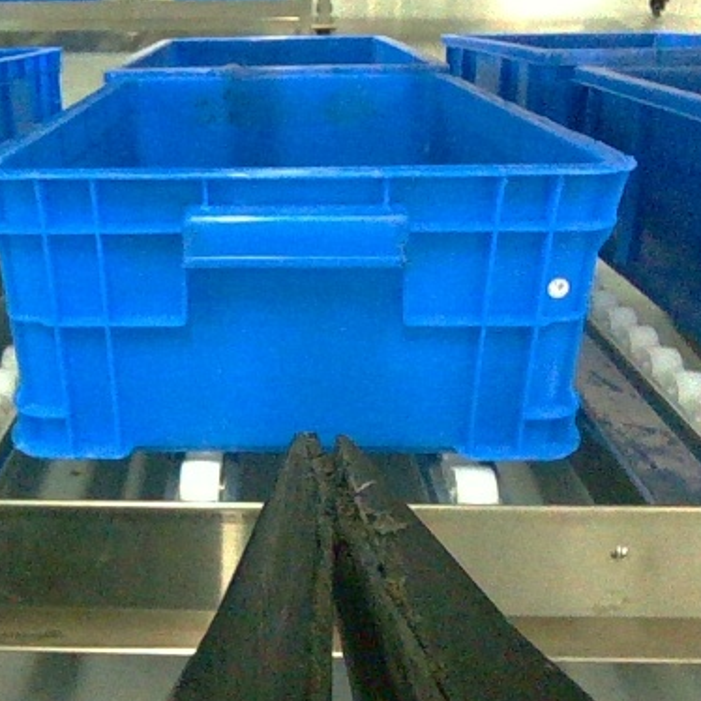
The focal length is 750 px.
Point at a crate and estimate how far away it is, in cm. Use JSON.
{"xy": [253, 257], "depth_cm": 34.6}
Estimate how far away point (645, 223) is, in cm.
63.7
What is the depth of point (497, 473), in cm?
40.7
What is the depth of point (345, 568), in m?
0.077
